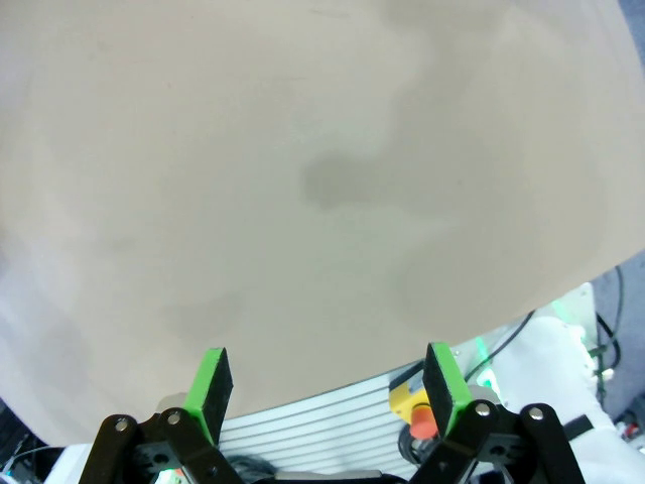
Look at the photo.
**Is it more than 1000 mm from the camera to the spot at x=287, y=447? True or false?**
false

**how far apart the spot at x=331, y=22 and the spot at x=97, y=267
A rough figure will do.**
approximately 332 mm

**Work out which of the spot at x=374, y=280 and the spot at x=331, y=22 is closer to the camera.**
the spot at x=331, y=22

**Is the spot at x=384, y=254 set back farther from the camera than the spot at x=185, y=319? True or false?**
false

**Estimate the distance from the camera to the spot at x=324, y=257. A rough figure will do.**
approximately 312 mm

